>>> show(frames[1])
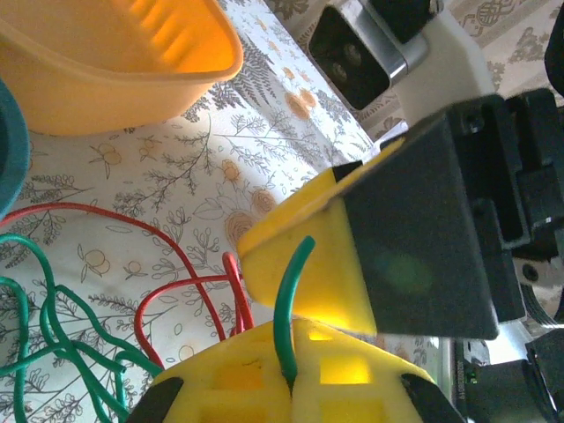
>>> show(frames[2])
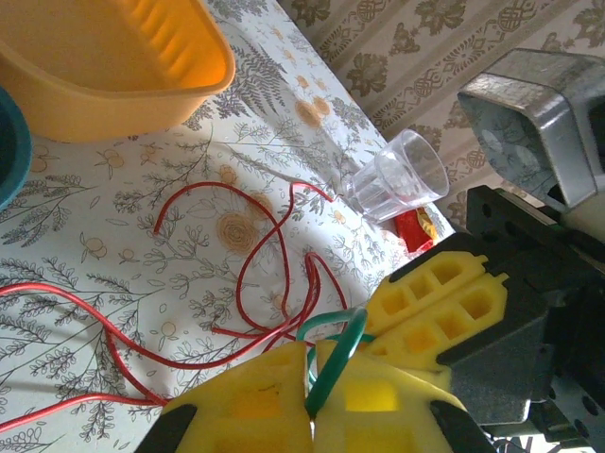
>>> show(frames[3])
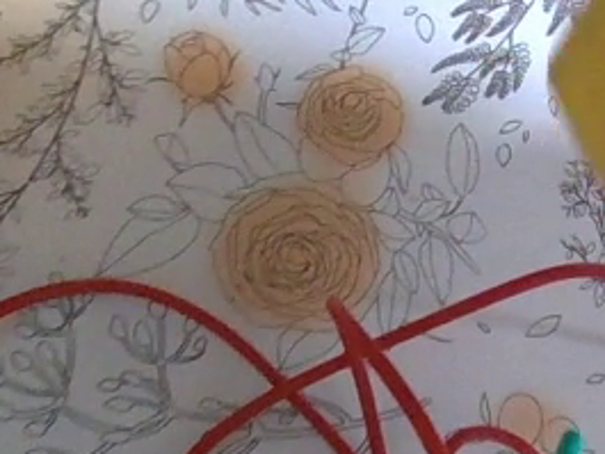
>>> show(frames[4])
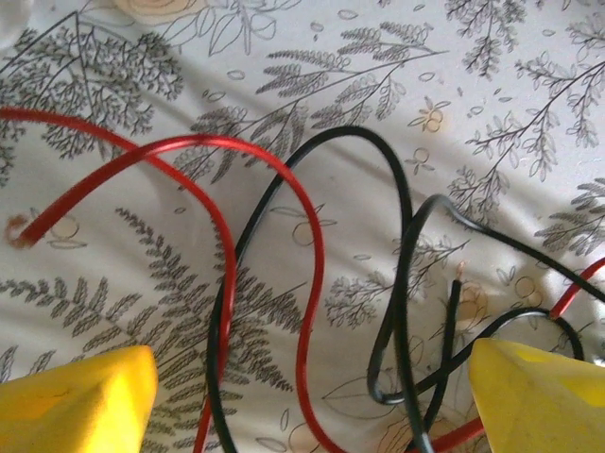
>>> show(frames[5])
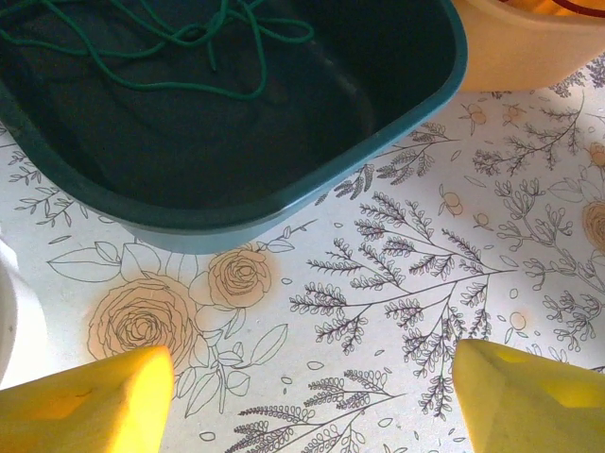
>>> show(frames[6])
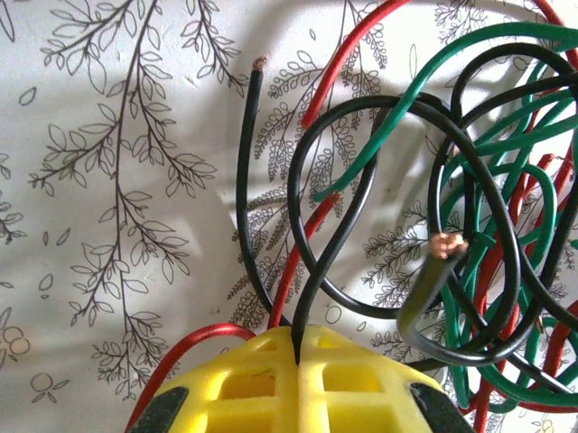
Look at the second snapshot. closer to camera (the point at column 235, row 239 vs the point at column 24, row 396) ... point at column 24, row 396
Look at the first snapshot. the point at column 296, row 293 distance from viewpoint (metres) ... 0.09
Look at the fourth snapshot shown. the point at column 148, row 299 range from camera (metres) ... 0.11
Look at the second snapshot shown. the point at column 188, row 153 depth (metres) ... 0.31
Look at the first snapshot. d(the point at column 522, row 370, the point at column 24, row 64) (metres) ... 0.45
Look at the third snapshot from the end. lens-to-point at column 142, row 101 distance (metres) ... 0.12
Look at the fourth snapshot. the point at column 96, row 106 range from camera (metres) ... 0.11
